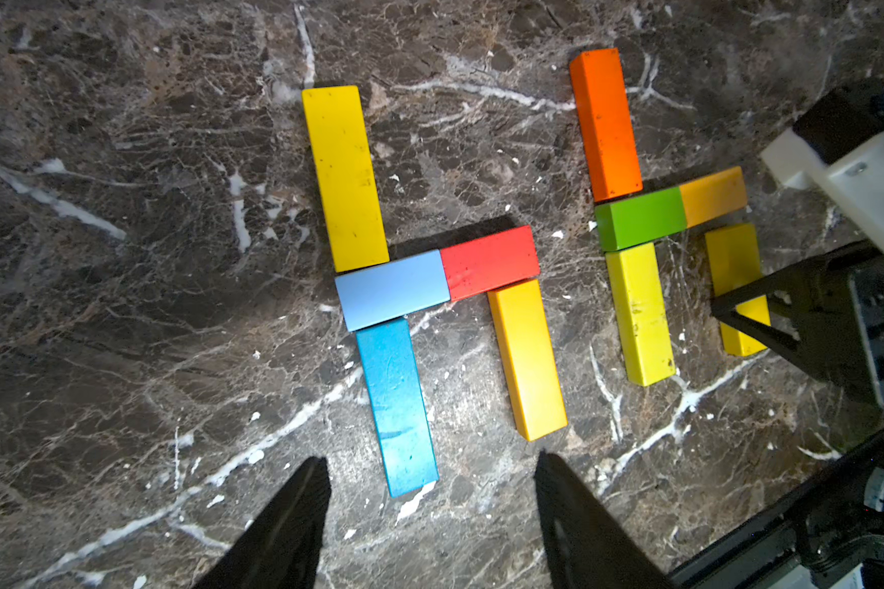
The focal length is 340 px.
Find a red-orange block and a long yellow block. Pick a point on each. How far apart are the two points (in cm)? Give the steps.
Red-orange block: at (602, 112), depth ≈ 22.2 cm
Long yellow block: at (521, 332), depth ≈ 20.8 cm
Gap in the image plane ≈ 14.3 cm
Depth gap = 22.2 − 20.8 = 1.4 cm
Straight-line distance = √(gap in the image plane² + depth gap²) = √(14.3² + 1.4²) = 14.4 cm
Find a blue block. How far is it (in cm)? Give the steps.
Position in the image: (386, 351)
Edge pixels: (380, 324), (416, 488)
Size in the image = √((416 − 380)² + (488 − 324)²) = 168 px
Actual size ≈ 9.0 cm
Depth = focal length × actual size / size in the image = 340 × 9.0 / 168 = 18.2 cm
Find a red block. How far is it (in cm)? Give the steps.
Position in the image: (494, 260)
Edge pixels: (483, 237), (497, 287)
Size in the image = √((497 − 483)² + (287 − 237)²) = 52 px
Actual size ≈ 2.9 cm
Depth = focal length × actual size / size in the image = 340 × 2.9 / 52 = 19.0 cm
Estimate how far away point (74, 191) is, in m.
0.164
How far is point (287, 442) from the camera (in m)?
0.190
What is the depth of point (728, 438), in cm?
27.0
